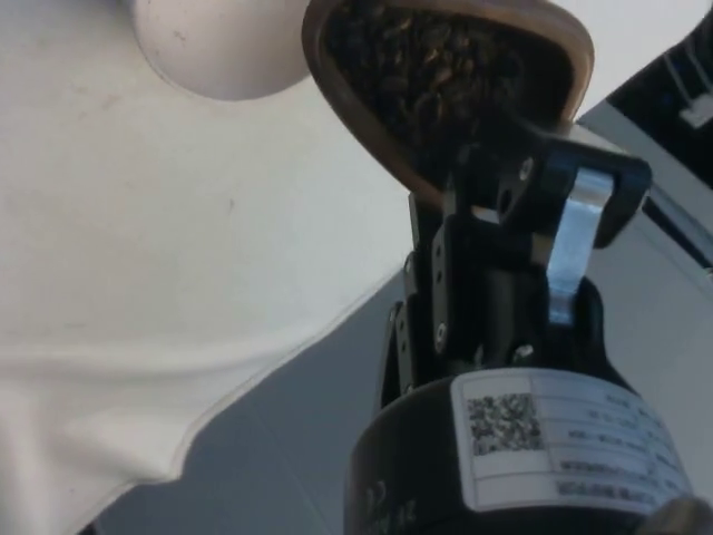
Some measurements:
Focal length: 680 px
Tell me if point (286, 266) is beyond 1000 mm from the camera. Return a boolean.
False
nearer the camera? point (663, 385) or point (255, 68)
point (255, 68)
how far between point (150, 378) and point (193, 242)
(Unit: mm)
164
Tell me the distance from the viewpoint to point (150, 378). (Unit: mm)
579
Which has the larger depth value, point (300, 321) or point (193, 242)?
point (300, 321)
distance from camera to point (84, 474)? (Unit: mm)
642
Straight-line distance, point (300, 321) to point (84, 474)? (Unit: mm)
247
